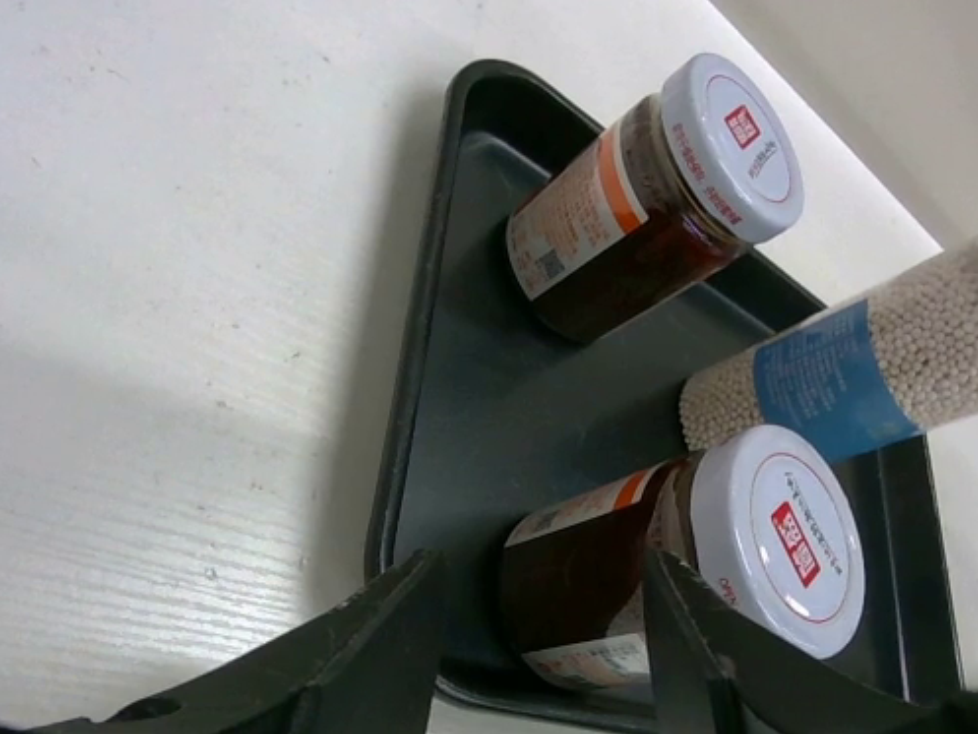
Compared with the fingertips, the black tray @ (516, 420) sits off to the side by 0.5 inches left.
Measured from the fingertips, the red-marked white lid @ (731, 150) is 6.0 inches away.
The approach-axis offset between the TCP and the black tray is 4.2 inches.
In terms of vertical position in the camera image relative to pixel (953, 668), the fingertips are further up.
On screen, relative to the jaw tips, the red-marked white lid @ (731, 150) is higher.
